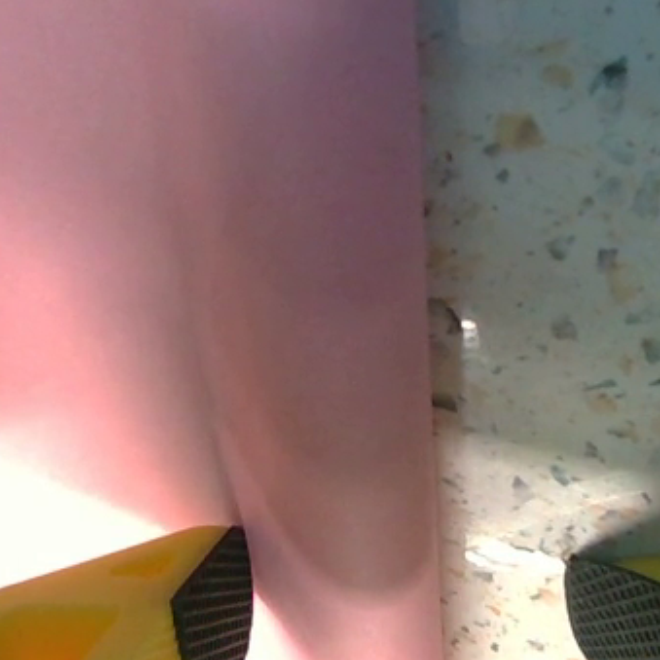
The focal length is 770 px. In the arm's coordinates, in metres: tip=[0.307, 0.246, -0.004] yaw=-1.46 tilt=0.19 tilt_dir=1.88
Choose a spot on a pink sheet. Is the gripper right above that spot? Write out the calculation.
Pink sheet: pixel (113, 154)
Going straight down, the gripper lands at: (436, 563)
Error right in the image ≈ -0.030 m
Error up in the image ≈ 0.052 m
Image right, in the arm's axes = (cos(yaw), sin(yaw)) = (cos(-1.46), sin(-1.46)) = (0.111, -0.994)
Image up, in the arm's axes = (-sin(yaw), cos(yaw)) = (0.994, 0.111)
Move = error right * image right + error up * image up = -0.030 * (0.111, -0.994) + 0.052 * (0.994, 0.111) = (0.048, 0.036) m
New position = tip + move = (0.307, 0.246) + (0.048, 0.036) = (0.355, 0.282) m
Distance to move = sqrt(0.048^2 + 0.036^2) = 0.060 m
Lined up (within 0.02 m)? 0.060 >= 0.02, so no
